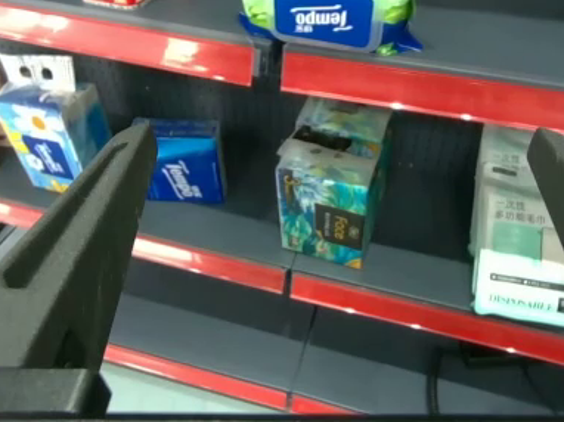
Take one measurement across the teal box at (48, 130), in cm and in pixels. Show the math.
Physical span: about 15.8 cm
Edge pixels: (15, 148), (100, 105)
Span in pixels = sqrt((100 - 15)^2 + (148 - 105)^2) = 95 px
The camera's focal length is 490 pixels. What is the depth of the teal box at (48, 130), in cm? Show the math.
Distance = focal length * physical span / span in pixels = 490 * 15.8 / 95 = 81.5 cm
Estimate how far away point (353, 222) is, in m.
0.69
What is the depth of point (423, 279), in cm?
74.9
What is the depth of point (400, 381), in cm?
98.3
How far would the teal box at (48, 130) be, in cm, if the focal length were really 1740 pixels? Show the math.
Distance = focal length * physical span / span in pixels = 1740 * 15.8 / 95 = 289.4 cm
